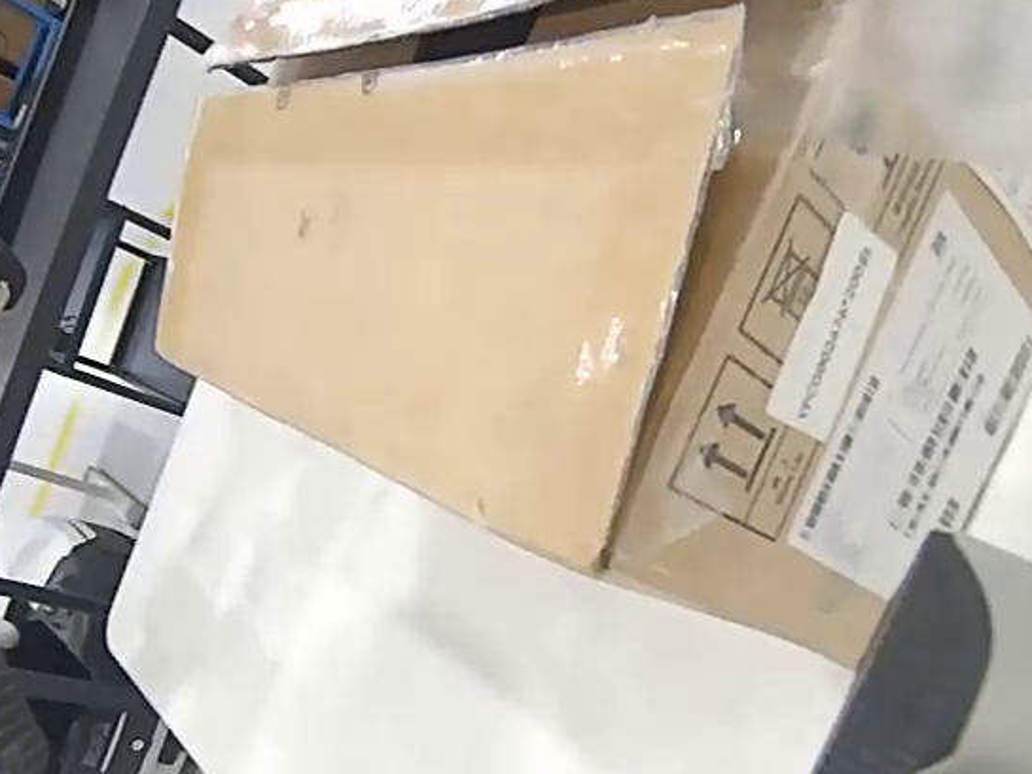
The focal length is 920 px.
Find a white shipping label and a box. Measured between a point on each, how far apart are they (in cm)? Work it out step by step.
White shipping label: at (947, 373), depth ≈ 26.1 cm
Box: at (551, 233), depth ≈ 22.2 cm
Offset across the image ≈ 12.1 cm
Depth offset = 26.1 − 22.2 = 3.9 cm
Total distance = √(offset across the image² + depth offset²) = √(12.1² + 3.9²) = 12.7 cm
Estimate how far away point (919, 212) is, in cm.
22.6
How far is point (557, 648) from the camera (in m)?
0.425
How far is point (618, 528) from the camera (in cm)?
20.4
